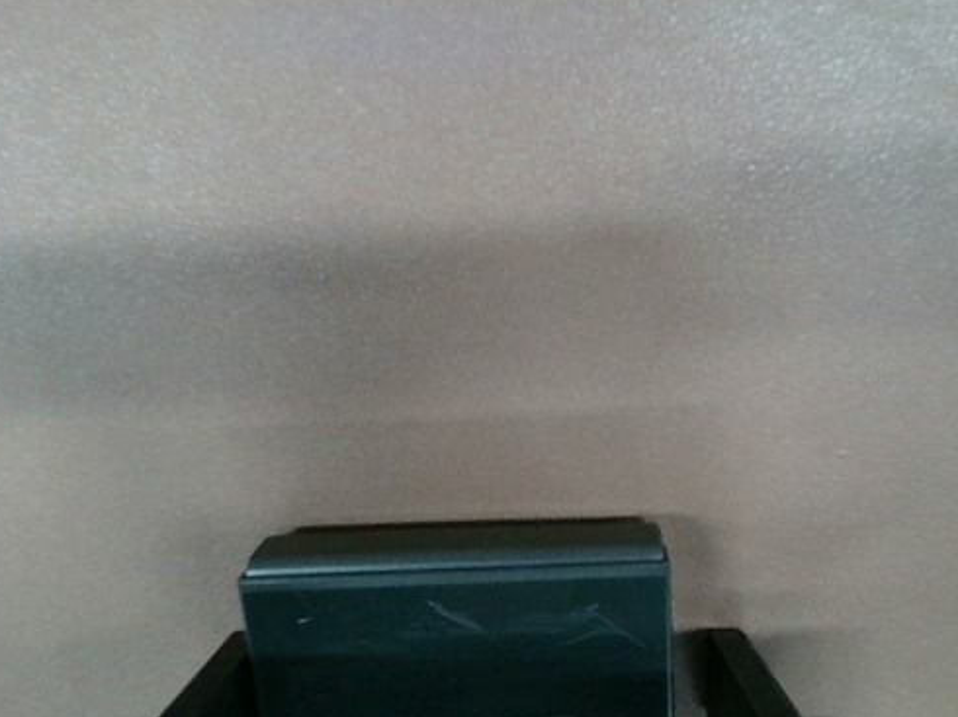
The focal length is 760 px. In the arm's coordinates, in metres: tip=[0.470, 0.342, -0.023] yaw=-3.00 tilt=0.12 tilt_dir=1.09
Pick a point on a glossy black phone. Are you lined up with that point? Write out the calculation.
Glossy black phone: pixel (460, 680)
Where the gripper would land: (490, 643)
Gap right in the image: about -0.001 m
Gap up in the image: about 0.014 m (measured in the arm's xy plane; from this camera angle, the point appears below the landing spot)
Image right, in the arm's axes = (cos(yaw), sin(yaw)) = (cos(-3.00), sin(-3.00)) = (-0.990, -0.141)
Image up, in the arm's axes = (-sin(yaw), cos(yaw)) = (0.141, -0.990)
Move = gap right * image right + gap up * image up = -0.001 * (-0.990, -0.141) + 0.014 * (0.141, -0.990) = (0.003, -0.014) m
New position = tip + move = (0.470, 0.342) + (0.003, -0.014) = (0.473, 0.328) m
Distance to move = sqrt(0.003^2 + (-0.014)^2) = 0.014 m
Lined up (within 0.02 m)? 0.014 < 0.02, so yes
